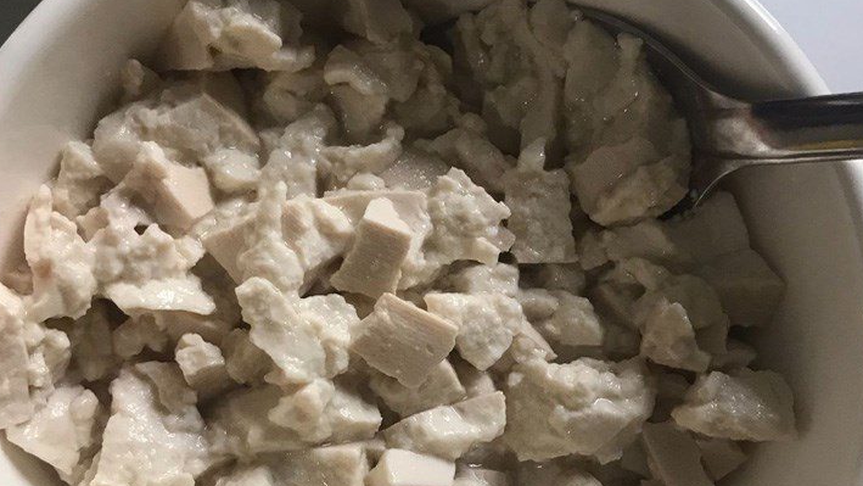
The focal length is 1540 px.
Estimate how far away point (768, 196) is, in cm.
25.3
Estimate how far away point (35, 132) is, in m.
0.239
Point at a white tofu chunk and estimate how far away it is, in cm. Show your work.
Pixel: (173, 126)
Edges: (94, 143), (240, 113)
Size in pixels = √((240 − 94)² + (143 − 113)²) = 149 px
Real size ≈ 2.4 cm
Depth = focal length × real size / size in pixels = 1540 × 2.4 / 149 = 24.8 cm
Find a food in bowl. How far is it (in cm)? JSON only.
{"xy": [381, 339], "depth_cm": 24.3}
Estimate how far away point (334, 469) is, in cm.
24.2
